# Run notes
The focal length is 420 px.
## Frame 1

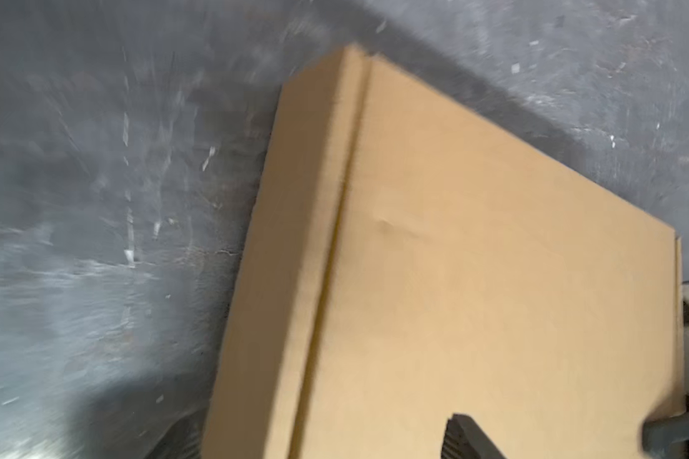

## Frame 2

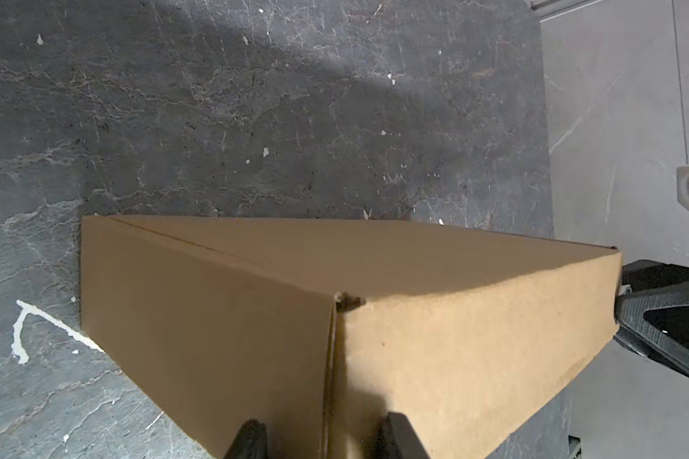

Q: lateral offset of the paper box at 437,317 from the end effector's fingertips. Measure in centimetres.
2.8 right
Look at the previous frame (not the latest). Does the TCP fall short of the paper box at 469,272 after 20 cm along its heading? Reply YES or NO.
NO
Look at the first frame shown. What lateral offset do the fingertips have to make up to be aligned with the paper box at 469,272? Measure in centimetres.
5.7 right
